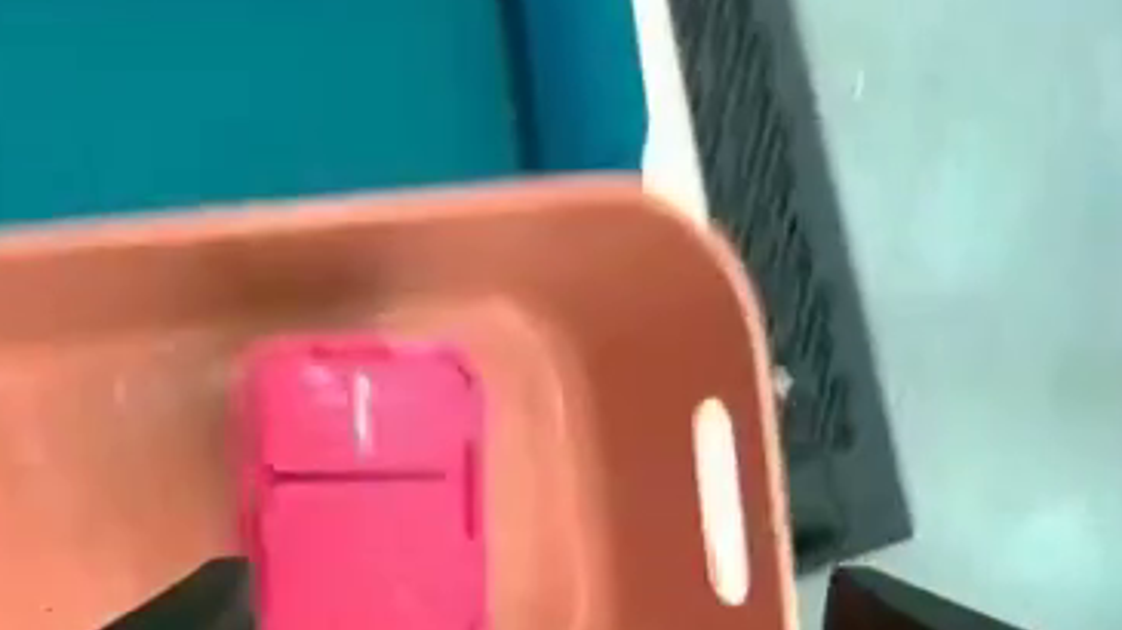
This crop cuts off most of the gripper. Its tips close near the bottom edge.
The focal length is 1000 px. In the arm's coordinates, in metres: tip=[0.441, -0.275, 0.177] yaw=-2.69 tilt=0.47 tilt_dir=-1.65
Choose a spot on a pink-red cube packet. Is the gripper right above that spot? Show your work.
Pink-red cube packet: at (361, 499)
Spot straight below the gripper: (409, 548)
Offset right in the image ≈ -0.010 m
Offset up in the image ≈ 0.009 m
Image right, in the arm's axes = (cos(yaw), sin(yaw)) = (cos(-2.69), sin(-2.69)) = (-0.900, -0.436)
Image up, in the arm's axes = (-sin(yaw), cos(yaw)) = (0.436, -0.900)
Move = offset right × image right + offset up × image up = -0.010 × (-0.900, -0.436) + 0.009 × (0.436, -0.900) = (0.013, -0.004) m
Target = tip + move = (0.441, -0.275) + (0.013, -0.004) = (0.454, -0.279) m
Distance to move = √(0.013² + (-0.004)²) = 0.014 m
Lined up (within 0.02 m)? 0.014 < 0.02, so yes
